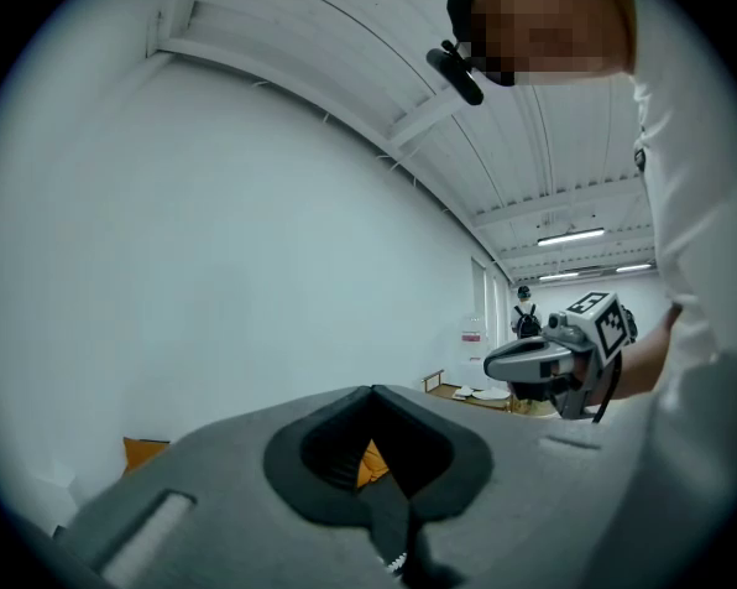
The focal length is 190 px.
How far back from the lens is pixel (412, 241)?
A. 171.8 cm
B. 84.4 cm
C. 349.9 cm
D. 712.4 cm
A
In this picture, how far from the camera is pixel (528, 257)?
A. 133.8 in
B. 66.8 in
A
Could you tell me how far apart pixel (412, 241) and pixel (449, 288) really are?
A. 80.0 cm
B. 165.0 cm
A
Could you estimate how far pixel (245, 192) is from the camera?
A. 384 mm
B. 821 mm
B
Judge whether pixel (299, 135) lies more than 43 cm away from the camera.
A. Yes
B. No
A
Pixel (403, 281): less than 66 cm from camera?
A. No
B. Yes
A
